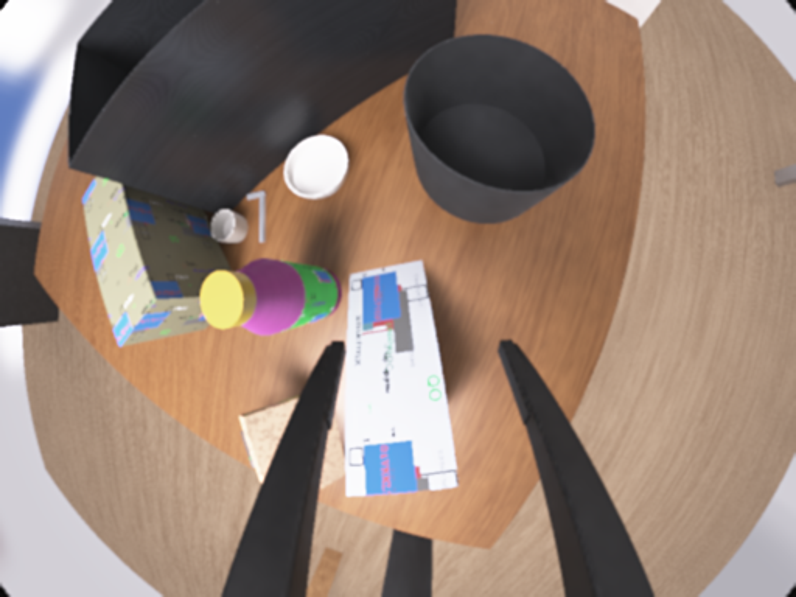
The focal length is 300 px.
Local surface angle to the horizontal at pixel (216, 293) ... 0 deg
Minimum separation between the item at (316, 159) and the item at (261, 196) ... 1.2 inches
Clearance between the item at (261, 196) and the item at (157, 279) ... 1.8 inches
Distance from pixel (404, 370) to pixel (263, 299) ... 4.1 inches
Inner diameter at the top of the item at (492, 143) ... 5.2 inches
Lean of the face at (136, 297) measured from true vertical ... 90 deg
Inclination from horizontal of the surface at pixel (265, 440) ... 56 deg
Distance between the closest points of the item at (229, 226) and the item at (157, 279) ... 0.5 inches
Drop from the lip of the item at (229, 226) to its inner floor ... 0.8 inches
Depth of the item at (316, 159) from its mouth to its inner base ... 0.5 inches
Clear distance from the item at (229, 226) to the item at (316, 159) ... 2.5 inches
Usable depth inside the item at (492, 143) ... 3.9 inches
